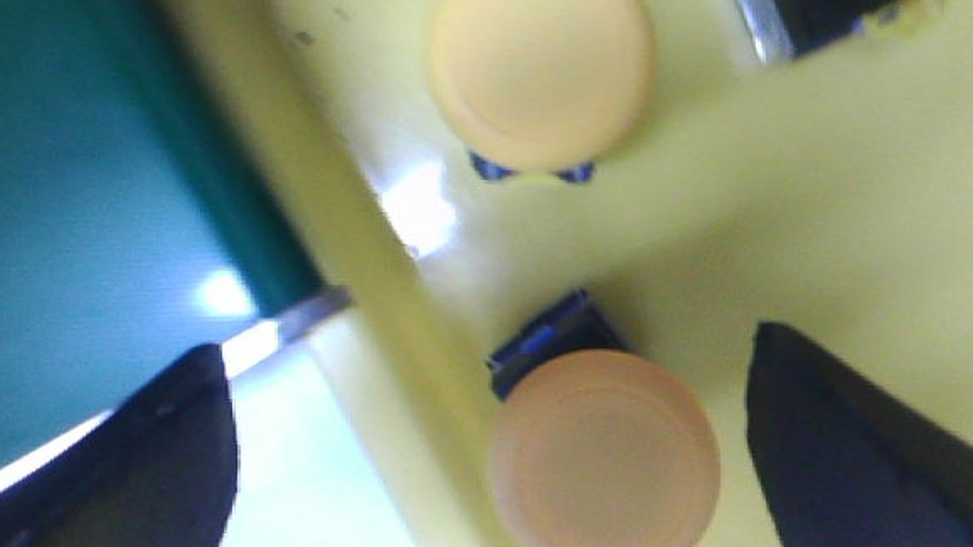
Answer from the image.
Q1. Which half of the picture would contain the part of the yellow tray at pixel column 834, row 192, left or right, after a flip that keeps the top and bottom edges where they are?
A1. left

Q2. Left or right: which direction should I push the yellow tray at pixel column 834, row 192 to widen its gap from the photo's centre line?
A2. right

